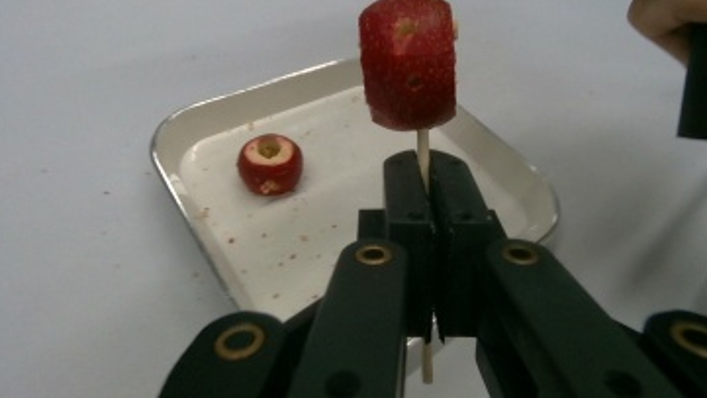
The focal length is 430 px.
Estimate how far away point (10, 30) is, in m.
0.26
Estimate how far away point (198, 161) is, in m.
0.20
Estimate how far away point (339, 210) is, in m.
0.20
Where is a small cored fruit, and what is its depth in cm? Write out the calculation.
Pixel: (269, 159)
Opposite edges: (237, 164), (302, 164)
Span in pixels = 302 − 237 = 65 px
True span ≈ 2.8 cm
Distance from the camera = focal length × true span / span in pixels = 430 × 2.8 / 65 = 18.5 cm
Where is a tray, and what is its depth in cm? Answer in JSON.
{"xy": [273, 240], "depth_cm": 18.1}
